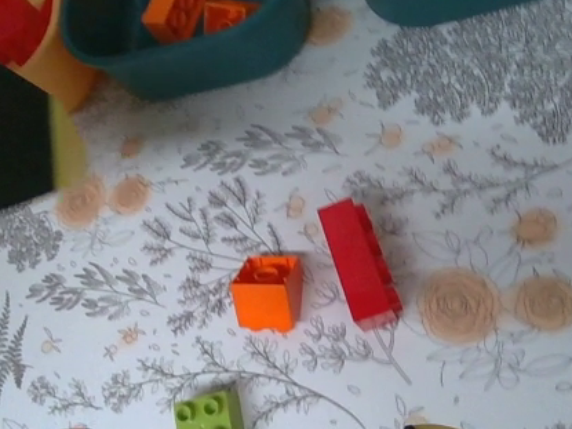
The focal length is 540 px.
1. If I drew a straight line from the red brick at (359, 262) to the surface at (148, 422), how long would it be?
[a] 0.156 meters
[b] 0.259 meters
[a]
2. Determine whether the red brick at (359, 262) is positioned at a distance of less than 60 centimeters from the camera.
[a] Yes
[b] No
[a]
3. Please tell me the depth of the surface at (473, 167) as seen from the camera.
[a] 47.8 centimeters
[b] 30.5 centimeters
[b]
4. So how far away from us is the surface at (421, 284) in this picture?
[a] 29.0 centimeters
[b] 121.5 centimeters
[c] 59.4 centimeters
[a]
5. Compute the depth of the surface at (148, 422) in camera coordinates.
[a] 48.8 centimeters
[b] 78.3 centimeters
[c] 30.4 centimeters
[c]
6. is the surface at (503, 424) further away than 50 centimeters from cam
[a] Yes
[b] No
[b]
